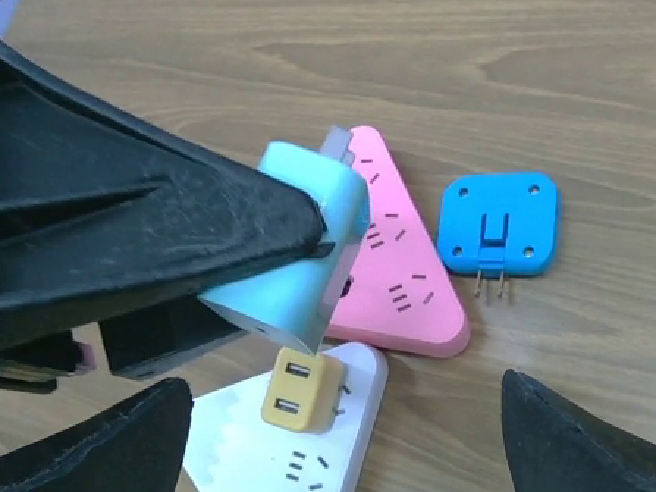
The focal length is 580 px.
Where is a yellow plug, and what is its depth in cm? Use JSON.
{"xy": [304, 391], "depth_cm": 27.7}
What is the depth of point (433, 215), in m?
0.357
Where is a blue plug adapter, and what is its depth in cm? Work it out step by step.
Pixel: (499, 218)
Edges: (439, 234), (556, 234)
Size in pixels = 556 − 439 = 117 px
Physical size ≈ 6.4 cm
Distance = focal length × physical size / size in pixels = 580 × 6.4 / 117 = 31.7 cm
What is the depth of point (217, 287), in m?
0.133
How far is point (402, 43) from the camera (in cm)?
39.6
